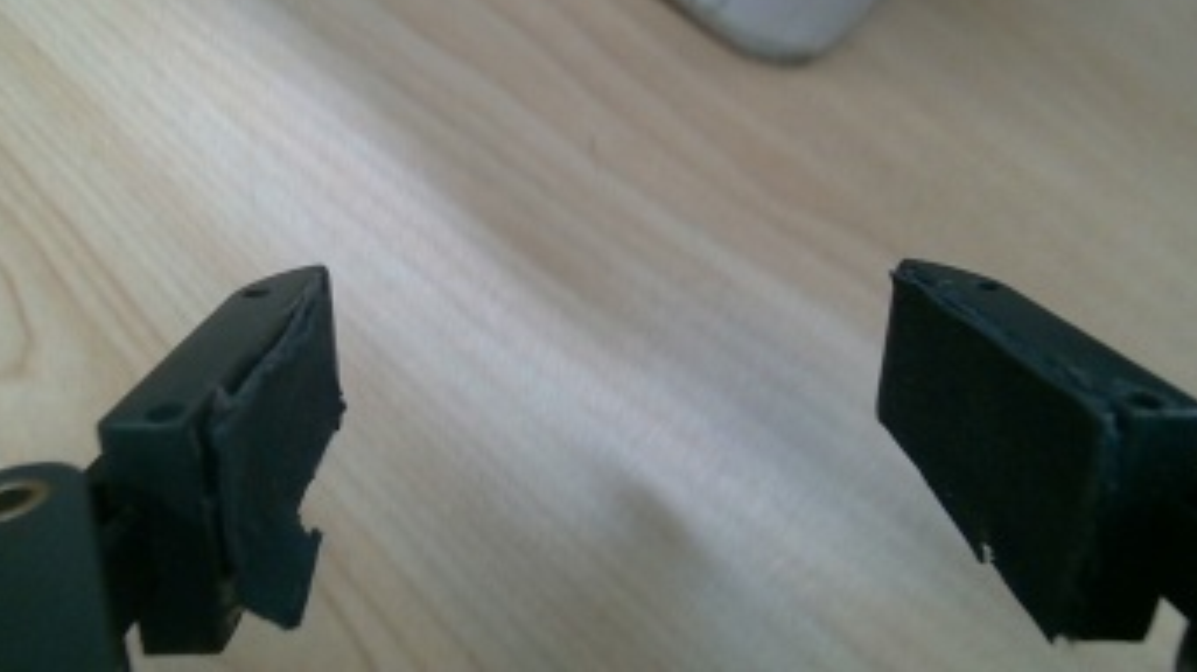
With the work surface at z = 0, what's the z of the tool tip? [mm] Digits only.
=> 30
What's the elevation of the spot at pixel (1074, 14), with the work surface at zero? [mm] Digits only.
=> 0
